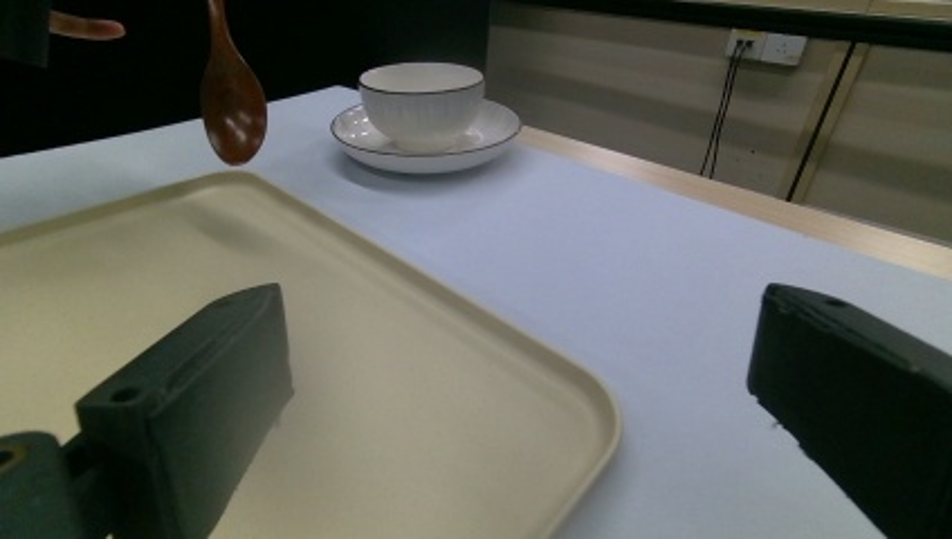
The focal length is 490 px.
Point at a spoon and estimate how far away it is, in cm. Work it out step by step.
Position in the image: (234, 106)
Edges: (203, 83), (259, 83)
Apparent span = 259 - 203 = 56 px
Actual span ≈ 3.4 cm
Depth = focal length × actual span / apparent span = 490 × 3.4 / 56 = 29.8 cm
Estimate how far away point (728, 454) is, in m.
0.206
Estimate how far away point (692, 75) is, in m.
1.343
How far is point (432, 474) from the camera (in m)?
0.195
